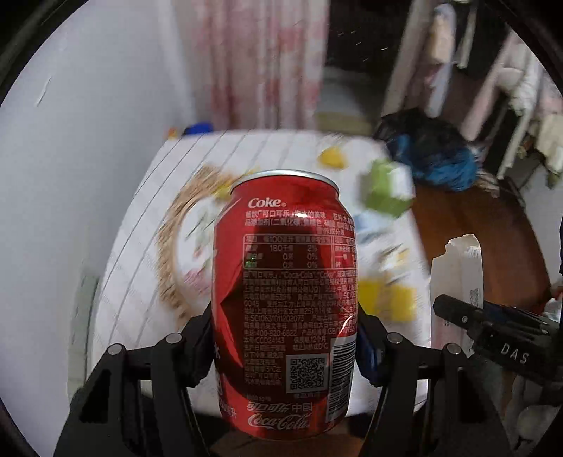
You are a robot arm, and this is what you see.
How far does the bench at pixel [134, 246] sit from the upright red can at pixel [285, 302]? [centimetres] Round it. 35
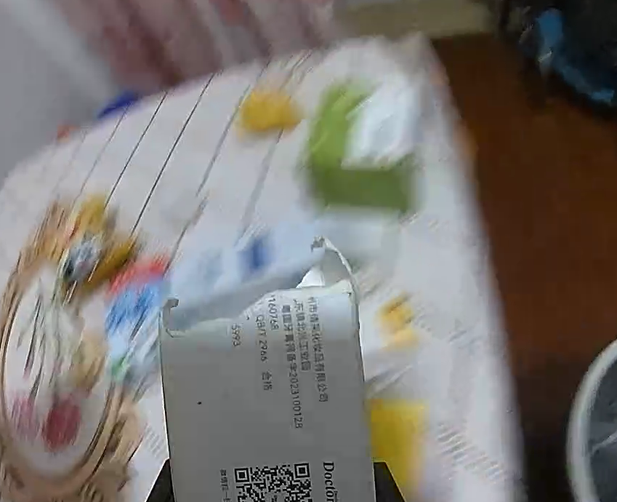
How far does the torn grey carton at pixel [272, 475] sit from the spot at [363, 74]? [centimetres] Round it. 39
